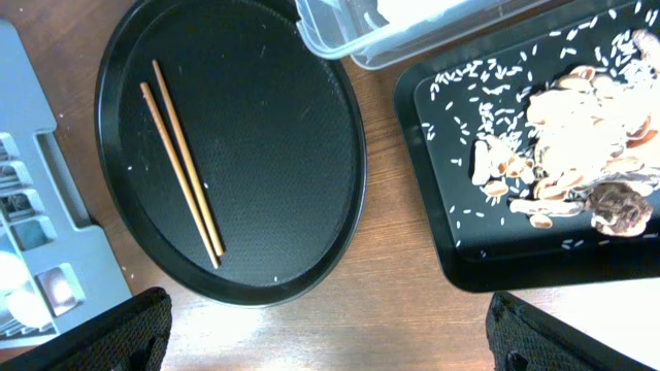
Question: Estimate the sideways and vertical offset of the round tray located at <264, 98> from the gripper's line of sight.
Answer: left: 6.6cm; up: 1.0cm

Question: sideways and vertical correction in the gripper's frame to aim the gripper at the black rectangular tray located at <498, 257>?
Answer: right: 14.9cm; down: 10.7cm

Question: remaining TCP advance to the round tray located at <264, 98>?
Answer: 27.5cm

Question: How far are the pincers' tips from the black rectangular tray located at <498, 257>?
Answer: 24.8cm

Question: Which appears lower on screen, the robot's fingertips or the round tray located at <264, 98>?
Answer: the robot's fingertips

